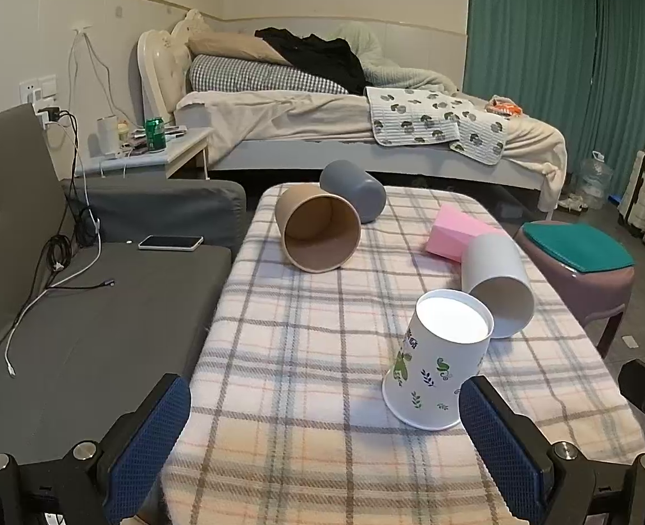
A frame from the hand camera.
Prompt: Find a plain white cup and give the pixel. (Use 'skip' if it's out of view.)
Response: (497, 284)

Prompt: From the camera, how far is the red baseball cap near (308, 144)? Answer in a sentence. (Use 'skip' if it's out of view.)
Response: skip

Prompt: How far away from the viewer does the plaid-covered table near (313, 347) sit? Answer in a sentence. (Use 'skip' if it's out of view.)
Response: In this image, the depth of the plaid-covered table near (313, 347) is roughly 28.5 cm.

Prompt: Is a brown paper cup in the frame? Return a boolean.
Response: True

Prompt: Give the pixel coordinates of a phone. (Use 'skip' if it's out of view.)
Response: (170, 241)

